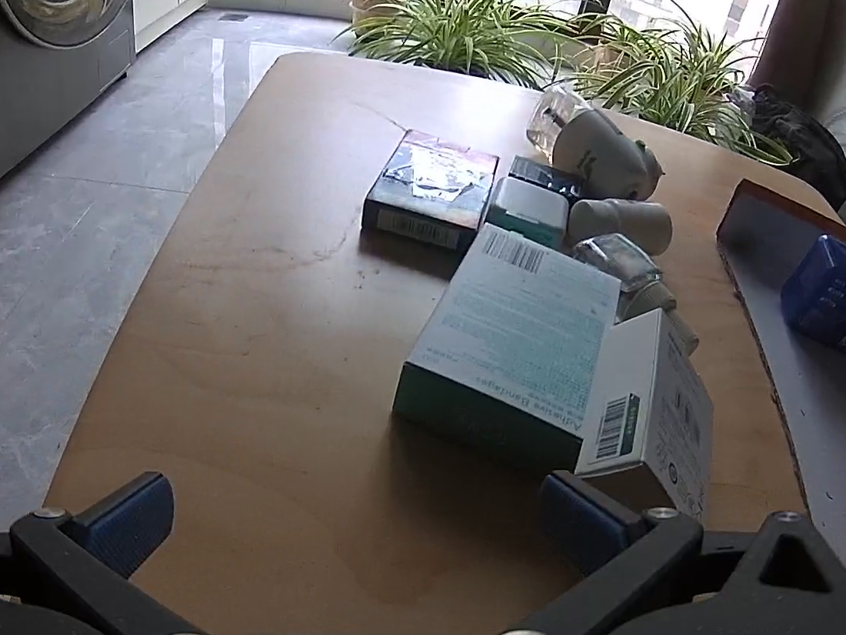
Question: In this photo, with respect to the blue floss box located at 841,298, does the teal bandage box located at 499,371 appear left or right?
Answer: Left.

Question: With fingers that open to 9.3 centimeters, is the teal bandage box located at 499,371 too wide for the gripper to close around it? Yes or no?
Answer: No.

